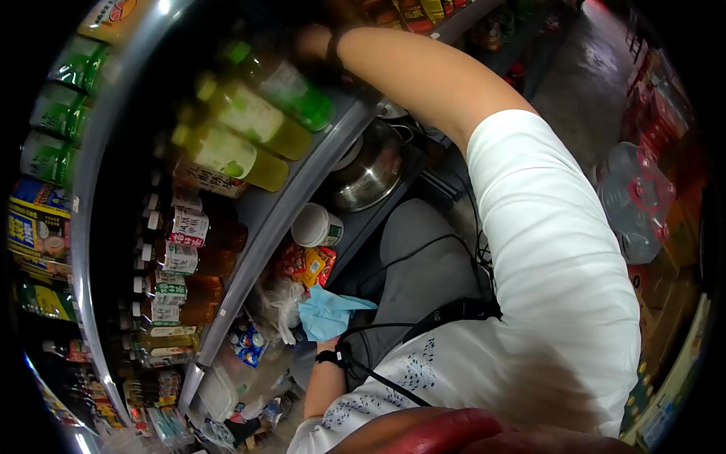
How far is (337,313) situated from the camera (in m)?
0.64

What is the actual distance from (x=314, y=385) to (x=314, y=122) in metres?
0.62

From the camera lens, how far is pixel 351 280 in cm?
104.0

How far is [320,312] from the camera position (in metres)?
0.63

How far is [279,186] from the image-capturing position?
15.31 inches

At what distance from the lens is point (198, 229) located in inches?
12.57

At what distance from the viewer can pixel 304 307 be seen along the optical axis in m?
0.62

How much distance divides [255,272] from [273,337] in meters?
0.39

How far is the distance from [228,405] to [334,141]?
2.801 feet

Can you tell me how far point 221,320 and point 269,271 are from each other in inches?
11.75

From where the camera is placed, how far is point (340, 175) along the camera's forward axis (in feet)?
2.28

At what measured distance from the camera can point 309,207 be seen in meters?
0.64

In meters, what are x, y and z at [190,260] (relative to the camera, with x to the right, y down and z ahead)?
(-0.308, 0.035, 0.329)

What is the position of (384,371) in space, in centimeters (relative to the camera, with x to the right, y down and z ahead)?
(3.2, 20.5, 32.4)

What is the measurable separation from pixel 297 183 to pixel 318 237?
0.866ft

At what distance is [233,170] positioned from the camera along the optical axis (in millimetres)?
299

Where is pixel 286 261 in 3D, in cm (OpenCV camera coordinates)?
(-26.3, 7.1, 76.1)
